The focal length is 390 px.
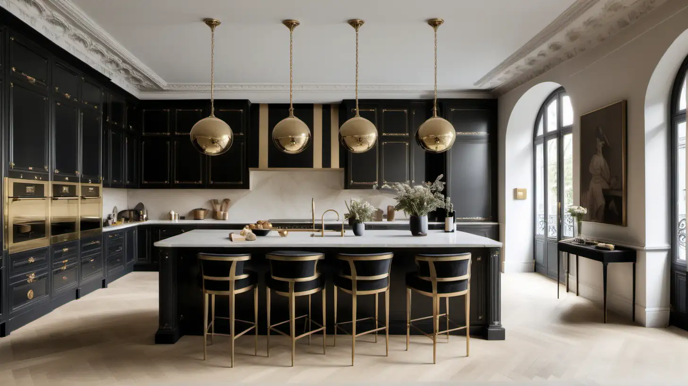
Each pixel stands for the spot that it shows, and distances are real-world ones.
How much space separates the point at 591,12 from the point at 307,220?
176 inches

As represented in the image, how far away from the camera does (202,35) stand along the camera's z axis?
13.3 ft

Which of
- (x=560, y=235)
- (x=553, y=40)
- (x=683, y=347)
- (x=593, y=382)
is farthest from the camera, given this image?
(x=560, y=235)

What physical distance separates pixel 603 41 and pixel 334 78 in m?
3.24

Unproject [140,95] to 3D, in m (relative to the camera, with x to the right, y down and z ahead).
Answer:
(-3.26, -1.56, 6.20)

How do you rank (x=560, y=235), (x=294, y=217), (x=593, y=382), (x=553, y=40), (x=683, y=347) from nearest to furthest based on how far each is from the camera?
(x=593, y=382)
(x=683, y=347)
(x=553, y=40)
(x=560, y=235)
(x=294, y=217)

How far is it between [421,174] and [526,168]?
1.58m

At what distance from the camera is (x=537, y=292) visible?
4.77m

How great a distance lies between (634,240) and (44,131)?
19.1 ft

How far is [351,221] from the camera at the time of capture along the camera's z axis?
3.55 metres

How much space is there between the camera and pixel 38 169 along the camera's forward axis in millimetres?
3719

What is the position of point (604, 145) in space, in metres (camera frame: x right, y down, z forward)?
(2.71, -0.49, 4.03)

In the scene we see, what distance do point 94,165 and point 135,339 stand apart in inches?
103

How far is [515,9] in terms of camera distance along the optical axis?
3.49 metres

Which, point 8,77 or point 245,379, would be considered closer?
point 245,379

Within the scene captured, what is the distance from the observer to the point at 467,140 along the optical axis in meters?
6.14

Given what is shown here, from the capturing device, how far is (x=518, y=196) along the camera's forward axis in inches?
233

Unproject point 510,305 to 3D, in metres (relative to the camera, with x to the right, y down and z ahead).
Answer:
(1.81, 1.23, 4.21)

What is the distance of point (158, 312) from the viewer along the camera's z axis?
385cm

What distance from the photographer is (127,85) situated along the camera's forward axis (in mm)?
5758

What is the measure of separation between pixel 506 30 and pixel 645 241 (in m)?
2.42

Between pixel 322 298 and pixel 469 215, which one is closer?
pixel 322 298

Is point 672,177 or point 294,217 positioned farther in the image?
point 294,217
